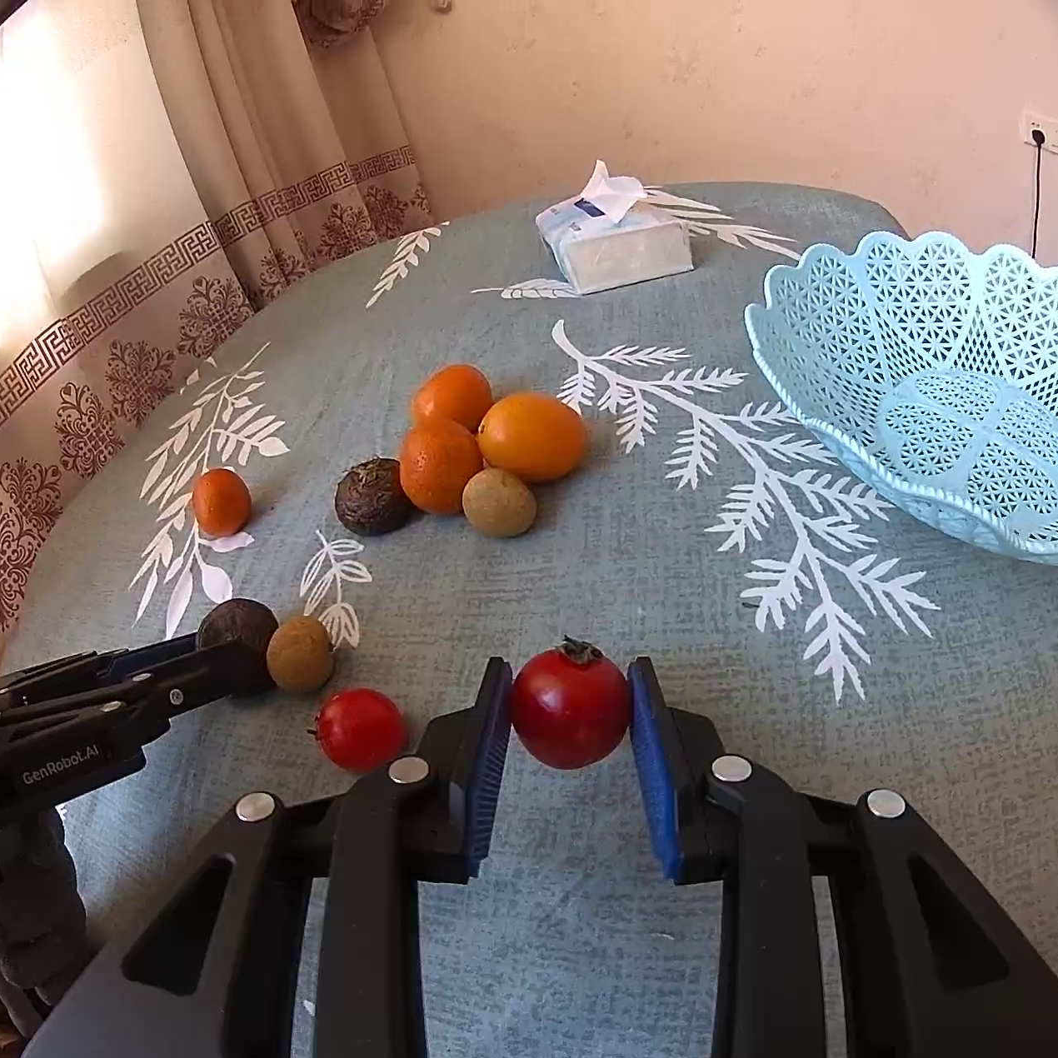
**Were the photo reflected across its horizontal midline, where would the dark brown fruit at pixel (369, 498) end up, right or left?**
left

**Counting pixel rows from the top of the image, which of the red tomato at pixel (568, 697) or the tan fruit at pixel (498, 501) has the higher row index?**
the red tomato

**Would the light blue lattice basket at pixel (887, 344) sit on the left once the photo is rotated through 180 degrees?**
yes

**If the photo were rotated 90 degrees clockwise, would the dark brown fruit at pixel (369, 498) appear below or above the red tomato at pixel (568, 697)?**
above

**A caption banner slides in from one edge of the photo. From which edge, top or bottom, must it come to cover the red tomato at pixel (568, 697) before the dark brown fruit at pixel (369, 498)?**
bottom

